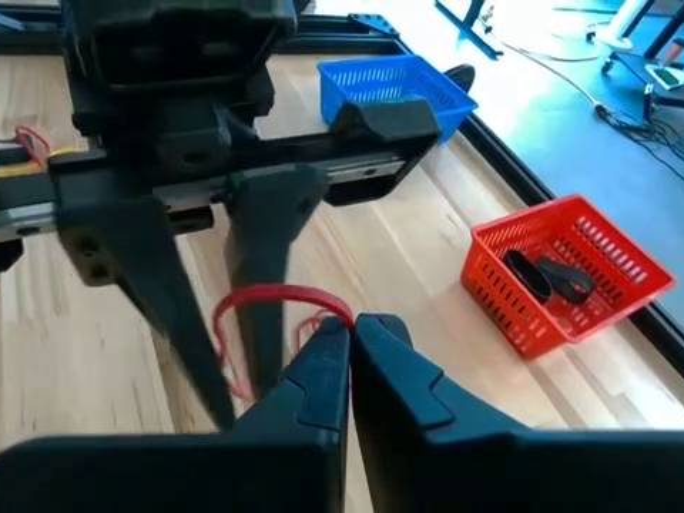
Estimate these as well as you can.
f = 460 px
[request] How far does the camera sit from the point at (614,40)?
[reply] Looks like 342.6 cm.
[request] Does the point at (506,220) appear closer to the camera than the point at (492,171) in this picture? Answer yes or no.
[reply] yes
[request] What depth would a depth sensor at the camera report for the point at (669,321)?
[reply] 42.8 cm from the camera.
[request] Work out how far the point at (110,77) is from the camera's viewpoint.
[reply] Estimated at 12.2 cm.
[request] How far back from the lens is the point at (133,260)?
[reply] I'd estimate 12.6 cm.
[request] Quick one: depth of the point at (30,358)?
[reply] Close to 27.3 cm.
